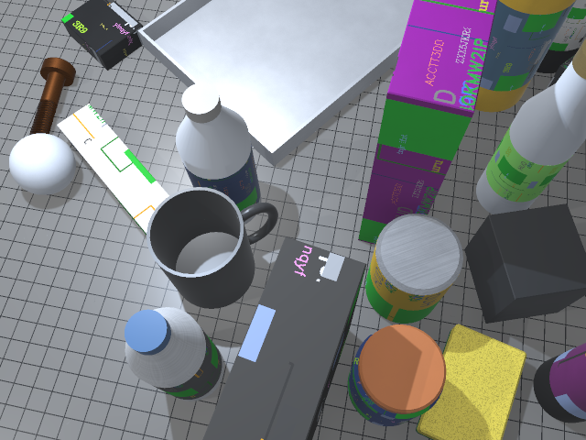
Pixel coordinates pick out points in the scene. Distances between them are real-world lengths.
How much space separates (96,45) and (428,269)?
1.581ft

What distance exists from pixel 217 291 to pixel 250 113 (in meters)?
0.24

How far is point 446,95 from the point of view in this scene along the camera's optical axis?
1.177ft

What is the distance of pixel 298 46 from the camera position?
702mm

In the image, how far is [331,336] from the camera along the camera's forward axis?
0.36 meters

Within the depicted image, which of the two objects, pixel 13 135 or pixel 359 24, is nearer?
pixel 13 135

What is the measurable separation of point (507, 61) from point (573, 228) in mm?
189

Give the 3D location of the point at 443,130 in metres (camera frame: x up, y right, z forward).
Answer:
(0.060, 0.102, 0.380)

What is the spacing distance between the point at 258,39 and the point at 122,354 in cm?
41.0

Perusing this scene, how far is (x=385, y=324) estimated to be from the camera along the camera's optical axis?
22.11 inches

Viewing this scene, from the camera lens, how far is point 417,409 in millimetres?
419

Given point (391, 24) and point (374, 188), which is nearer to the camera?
point (374, 188)

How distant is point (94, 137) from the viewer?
617 millimetres

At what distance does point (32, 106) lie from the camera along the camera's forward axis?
0.68 m

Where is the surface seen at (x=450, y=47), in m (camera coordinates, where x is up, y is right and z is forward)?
(0.115, 0.105, 0.374)

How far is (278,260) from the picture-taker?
37.9 cm

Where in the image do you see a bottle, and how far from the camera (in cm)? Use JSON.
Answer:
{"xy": [173, 353], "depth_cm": 41.5}

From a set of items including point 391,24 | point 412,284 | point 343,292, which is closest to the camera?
point 343,292
